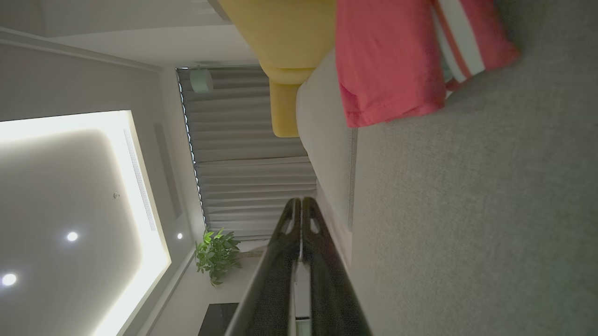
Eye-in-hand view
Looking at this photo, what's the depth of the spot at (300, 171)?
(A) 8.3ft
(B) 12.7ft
B
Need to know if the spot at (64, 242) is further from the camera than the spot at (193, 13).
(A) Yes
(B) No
A
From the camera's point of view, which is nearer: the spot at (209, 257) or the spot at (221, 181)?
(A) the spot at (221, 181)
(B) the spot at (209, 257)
B
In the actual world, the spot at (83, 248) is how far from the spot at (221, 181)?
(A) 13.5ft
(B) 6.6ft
B
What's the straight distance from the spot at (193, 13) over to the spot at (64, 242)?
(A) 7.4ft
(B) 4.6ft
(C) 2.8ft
A
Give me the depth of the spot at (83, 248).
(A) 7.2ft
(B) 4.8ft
A
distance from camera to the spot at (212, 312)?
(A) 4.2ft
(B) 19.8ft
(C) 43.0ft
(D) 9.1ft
D
